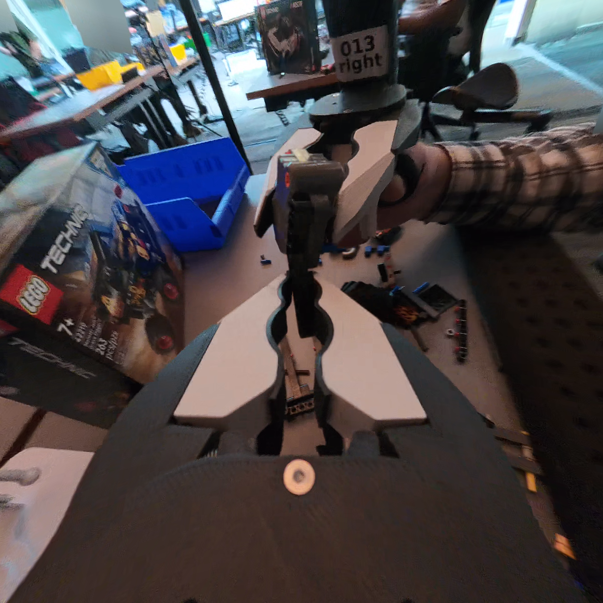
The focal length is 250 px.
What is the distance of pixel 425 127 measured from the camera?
1698 millimetres

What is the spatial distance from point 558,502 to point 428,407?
0.647 feet

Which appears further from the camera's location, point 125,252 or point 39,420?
point 39,420

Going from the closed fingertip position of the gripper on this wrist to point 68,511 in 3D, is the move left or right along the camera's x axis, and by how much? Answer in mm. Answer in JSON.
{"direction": "left", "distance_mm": 44}

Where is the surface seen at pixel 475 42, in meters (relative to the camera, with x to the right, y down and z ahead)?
(0.930, -1.382, 1.349)

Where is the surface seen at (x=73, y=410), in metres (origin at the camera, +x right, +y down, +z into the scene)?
(-0.196, 0.094, 0.217)

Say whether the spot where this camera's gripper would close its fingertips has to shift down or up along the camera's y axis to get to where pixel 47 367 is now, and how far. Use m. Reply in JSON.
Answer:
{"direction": "down", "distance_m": 0.062}

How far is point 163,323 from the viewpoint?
0.293 meters

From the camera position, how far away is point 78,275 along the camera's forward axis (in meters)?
0.198

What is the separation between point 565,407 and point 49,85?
5.623 metres

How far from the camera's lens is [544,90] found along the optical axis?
2.027 meters

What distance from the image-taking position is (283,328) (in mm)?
107

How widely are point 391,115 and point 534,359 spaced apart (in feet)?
0.726

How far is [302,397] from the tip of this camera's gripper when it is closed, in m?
0.139

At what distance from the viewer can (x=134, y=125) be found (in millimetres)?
2728

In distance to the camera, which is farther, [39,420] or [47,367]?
[39,420]

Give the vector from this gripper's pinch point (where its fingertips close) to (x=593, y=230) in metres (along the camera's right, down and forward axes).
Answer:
(0.325, -0.063, 0.130)

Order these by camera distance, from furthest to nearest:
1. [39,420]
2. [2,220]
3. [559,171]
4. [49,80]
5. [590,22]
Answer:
[49,80] > [590,22] > [39,420] > [559,171] > [2,220]

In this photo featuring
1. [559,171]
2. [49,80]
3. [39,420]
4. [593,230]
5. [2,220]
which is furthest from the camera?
[49,80]

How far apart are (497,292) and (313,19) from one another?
153.3cm

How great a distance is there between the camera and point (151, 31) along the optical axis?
2.290m

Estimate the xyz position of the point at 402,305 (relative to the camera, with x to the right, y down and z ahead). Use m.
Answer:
(0.109, 0.004, 0.273)

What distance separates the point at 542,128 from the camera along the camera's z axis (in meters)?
0.373

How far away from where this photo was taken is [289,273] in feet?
0.420

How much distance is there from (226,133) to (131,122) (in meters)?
0.950

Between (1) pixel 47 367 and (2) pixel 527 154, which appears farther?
(2) pixel 527 154
